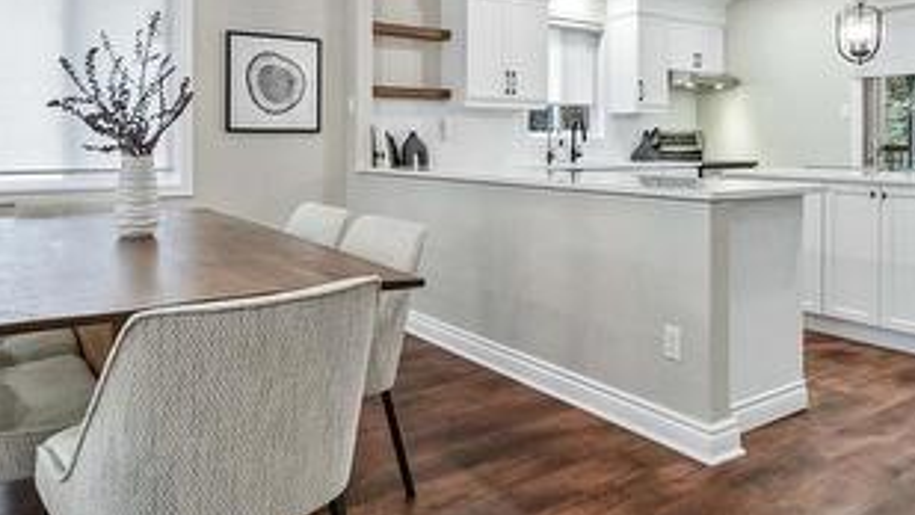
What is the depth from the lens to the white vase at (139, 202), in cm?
248.2
